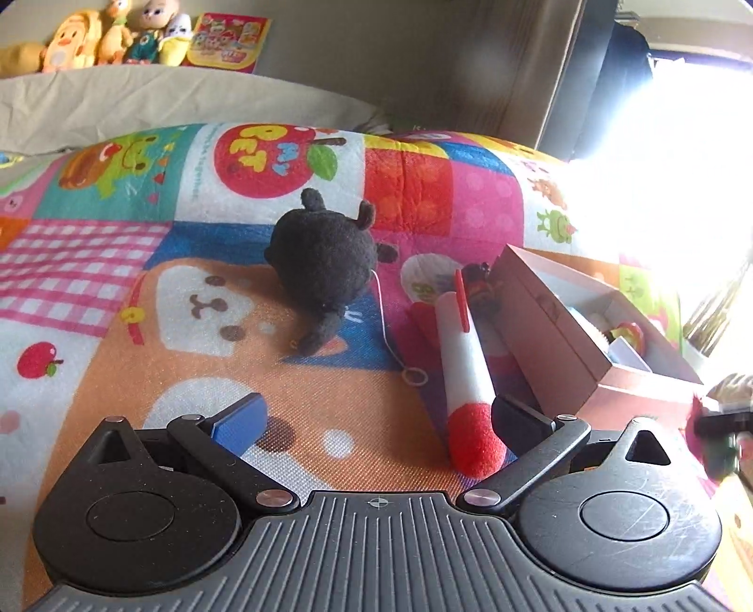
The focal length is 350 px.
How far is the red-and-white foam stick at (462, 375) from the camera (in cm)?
21.3
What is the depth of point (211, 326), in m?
0.208
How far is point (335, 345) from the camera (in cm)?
23.4
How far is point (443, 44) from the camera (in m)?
0.948
